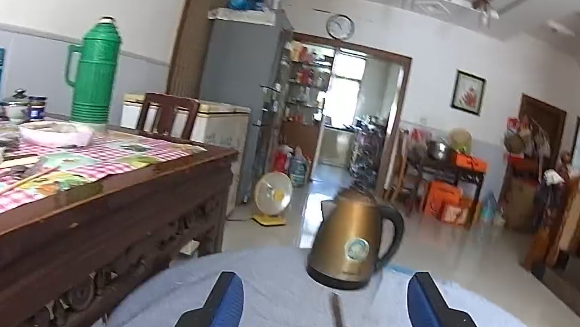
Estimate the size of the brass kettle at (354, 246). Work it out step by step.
Real size ≈ 21.7 cm
Endpoints: (344, 289), (368, 193)
Size in the image = sqrt((368 - 344)^2 + (289 - 193)^2) = 99 px
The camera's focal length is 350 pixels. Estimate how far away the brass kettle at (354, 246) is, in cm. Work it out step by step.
Depth = focal length * real size / size in the image = 350 * 21.7 / 99 = 76.7 cm
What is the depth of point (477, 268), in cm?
278.7
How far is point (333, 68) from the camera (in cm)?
467.7
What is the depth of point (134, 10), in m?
1.654
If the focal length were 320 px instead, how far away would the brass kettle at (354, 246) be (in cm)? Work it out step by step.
Depth = focal length * real size / size in the image = 320 * 21.7 / 99 = 70.1 cm
